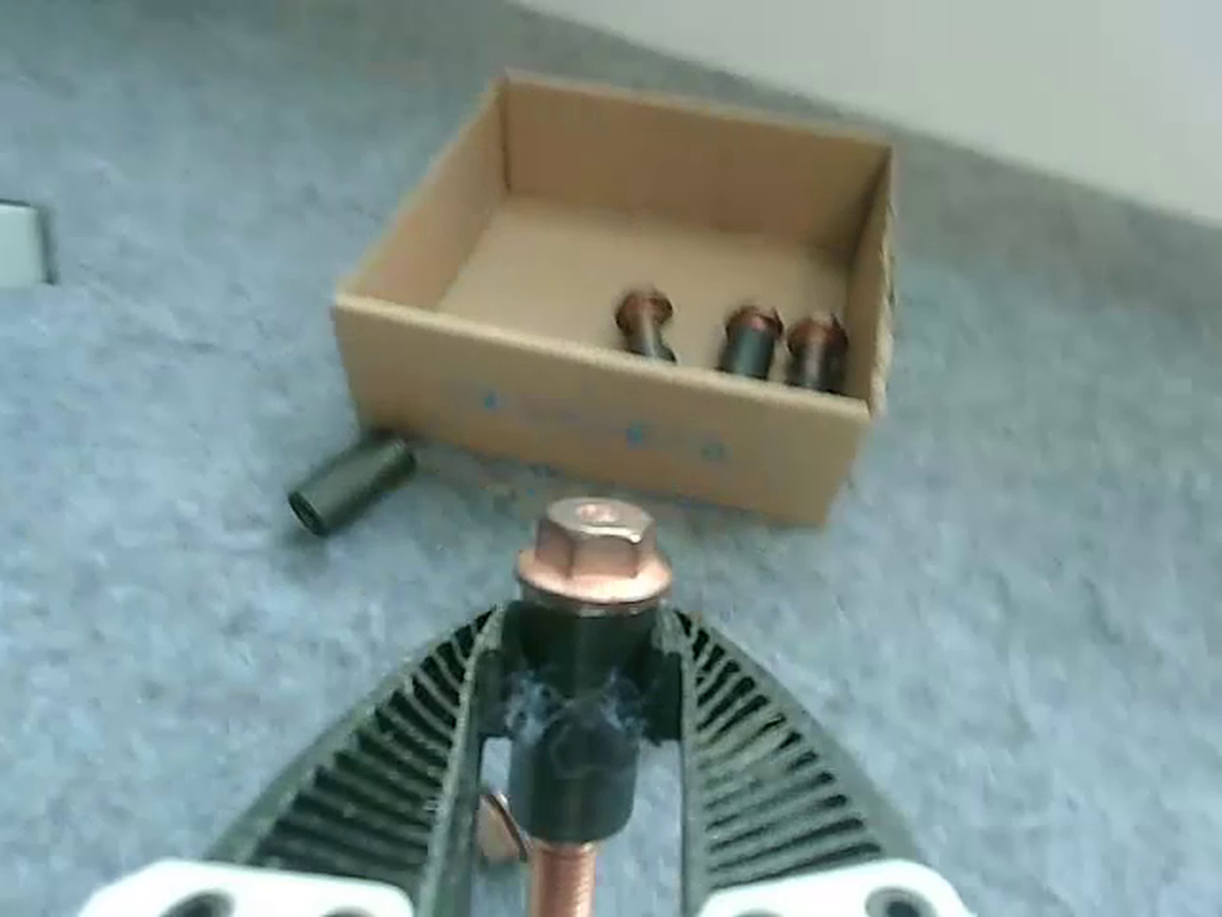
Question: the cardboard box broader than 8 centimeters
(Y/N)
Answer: Y

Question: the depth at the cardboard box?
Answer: about 25.2 centimeters

